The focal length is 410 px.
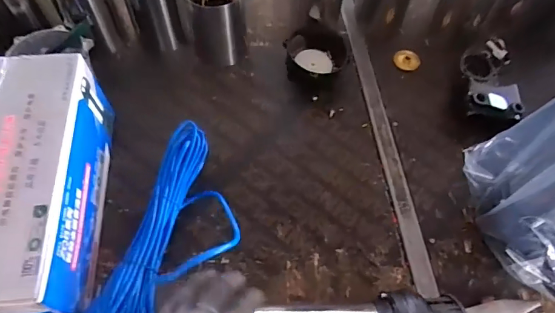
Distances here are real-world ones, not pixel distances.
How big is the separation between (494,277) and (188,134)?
1.878 ft

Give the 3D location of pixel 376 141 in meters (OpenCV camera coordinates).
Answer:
(0.197, -0.031, 0.821)

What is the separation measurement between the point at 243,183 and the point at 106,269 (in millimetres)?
273

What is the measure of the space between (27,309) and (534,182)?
2.225ft

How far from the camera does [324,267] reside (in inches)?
27.16

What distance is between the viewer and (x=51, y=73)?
25.79 inches

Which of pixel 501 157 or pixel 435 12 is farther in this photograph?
pixel 435 12

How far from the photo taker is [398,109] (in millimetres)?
871

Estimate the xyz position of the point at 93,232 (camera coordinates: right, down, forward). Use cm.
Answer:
(-30.0, 12.3, 67.4)

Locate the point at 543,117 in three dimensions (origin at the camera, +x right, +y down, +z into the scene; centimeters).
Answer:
(38.3, -5.6, 59.7)

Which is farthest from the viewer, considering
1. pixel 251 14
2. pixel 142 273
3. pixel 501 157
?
pixel 251 14

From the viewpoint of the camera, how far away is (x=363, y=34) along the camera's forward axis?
0.95 meters

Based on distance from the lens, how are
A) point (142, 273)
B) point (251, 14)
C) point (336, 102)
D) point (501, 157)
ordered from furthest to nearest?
point (251, 14) → point (336, 102) → point (501, 157) → point (142, 273)

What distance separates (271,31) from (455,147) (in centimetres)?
48.5

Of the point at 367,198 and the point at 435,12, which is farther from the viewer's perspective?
the point at 435,12

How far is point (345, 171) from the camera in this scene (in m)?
0.80

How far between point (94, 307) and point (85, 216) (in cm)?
14.0

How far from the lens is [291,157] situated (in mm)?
814

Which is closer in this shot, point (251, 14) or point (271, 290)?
point (271, 290)

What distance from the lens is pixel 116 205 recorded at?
740mm

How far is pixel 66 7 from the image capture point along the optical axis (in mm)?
826

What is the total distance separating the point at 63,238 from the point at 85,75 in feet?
0.91

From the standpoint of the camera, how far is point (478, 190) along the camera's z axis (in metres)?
0.74
